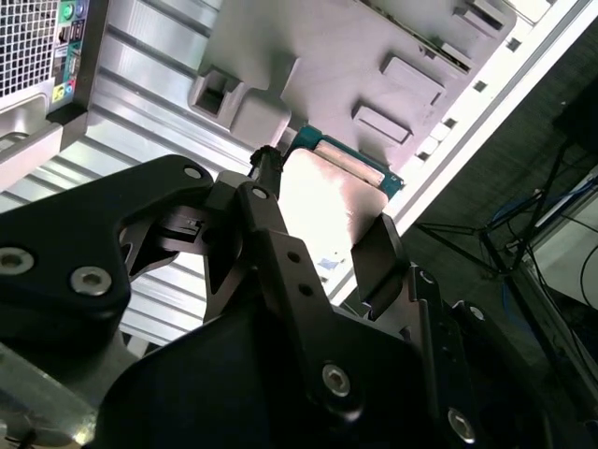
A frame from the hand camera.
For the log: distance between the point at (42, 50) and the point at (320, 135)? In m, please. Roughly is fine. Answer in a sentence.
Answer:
The actual distance between the point at (42, 50) and the point at (320, 135) is close to 0.26 metres.
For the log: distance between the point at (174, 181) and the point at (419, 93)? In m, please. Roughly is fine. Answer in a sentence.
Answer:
The actual distance between the point at (174, 181) and the point at (419, 93) is close to 0.28 metres.
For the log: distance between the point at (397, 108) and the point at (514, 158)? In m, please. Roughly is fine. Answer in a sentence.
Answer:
The actual distance between the point at (397, 108) and the point at (514, 158) is close to 1.10 metres.
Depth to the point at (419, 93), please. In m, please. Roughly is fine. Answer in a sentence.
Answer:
The point at (419, 93) appears at a camera distance of 0.32 metres.
